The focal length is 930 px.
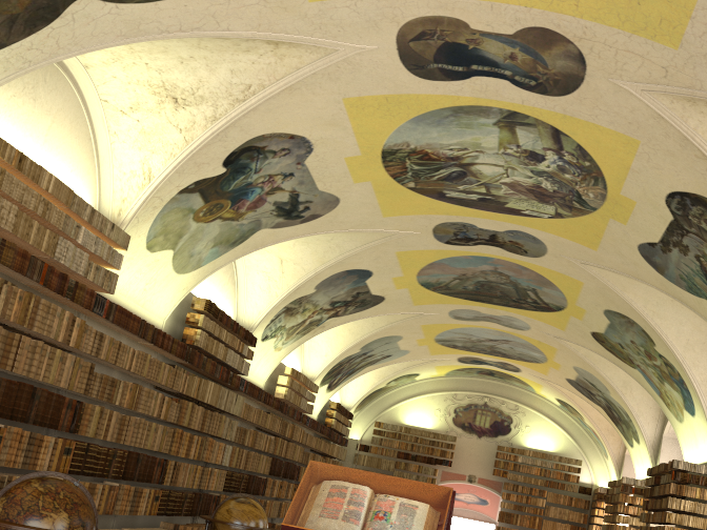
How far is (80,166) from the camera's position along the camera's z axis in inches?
539

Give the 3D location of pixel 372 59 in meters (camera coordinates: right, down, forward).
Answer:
(0.26, -2.70, 12.48)

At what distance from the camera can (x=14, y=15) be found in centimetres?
977

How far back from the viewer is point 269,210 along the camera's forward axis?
17.0 meters

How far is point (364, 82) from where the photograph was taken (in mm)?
13112

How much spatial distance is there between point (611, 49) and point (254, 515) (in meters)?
8.58

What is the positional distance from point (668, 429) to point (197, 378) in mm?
15563

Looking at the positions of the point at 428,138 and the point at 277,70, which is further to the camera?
the point at 428,138

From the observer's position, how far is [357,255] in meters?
20.8

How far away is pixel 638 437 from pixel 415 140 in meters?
17.1

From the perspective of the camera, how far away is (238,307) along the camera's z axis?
2191 cm

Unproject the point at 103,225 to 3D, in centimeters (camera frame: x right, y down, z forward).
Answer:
(-345, -53, 1317)

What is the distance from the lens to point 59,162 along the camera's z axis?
13.1m

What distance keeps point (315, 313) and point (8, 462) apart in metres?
12.8

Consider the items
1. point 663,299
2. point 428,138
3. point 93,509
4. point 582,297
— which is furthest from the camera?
point 582,297

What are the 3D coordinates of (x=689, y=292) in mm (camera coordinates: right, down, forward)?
(6038, 495, 16484)

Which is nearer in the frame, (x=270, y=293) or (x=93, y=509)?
(x=93, y=509)

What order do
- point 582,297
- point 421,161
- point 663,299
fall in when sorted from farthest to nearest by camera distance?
point 582,297 > point 663,299 > point 421,161

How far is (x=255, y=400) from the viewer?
22.8m

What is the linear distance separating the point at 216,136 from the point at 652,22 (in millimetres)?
6411

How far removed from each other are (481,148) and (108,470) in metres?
7.76

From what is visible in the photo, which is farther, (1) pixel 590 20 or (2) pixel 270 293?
(2) pixel 270 293

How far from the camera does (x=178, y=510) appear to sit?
1803 cm
